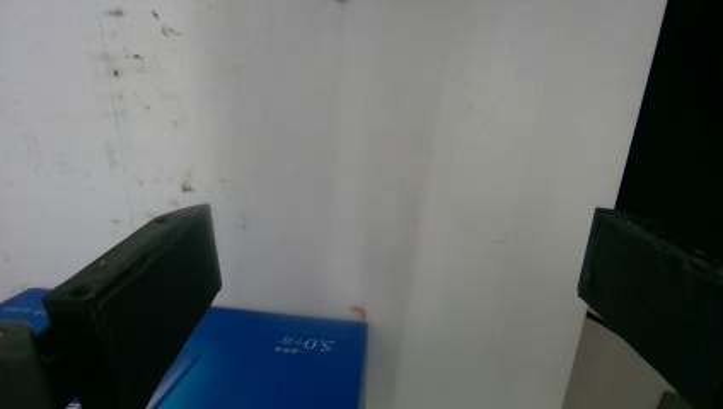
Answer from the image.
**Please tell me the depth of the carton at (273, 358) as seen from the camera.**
20.6 cm.

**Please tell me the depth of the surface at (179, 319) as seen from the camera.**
7.7 cm.

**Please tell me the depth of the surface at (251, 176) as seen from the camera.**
22.4 cm.

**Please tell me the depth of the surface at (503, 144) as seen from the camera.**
20.7 cm.

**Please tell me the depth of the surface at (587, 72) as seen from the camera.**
19.4 cm.

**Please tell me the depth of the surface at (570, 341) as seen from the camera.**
24.1 cm.

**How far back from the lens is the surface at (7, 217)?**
24.6 cm.

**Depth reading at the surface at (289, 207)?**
22.8 cm.

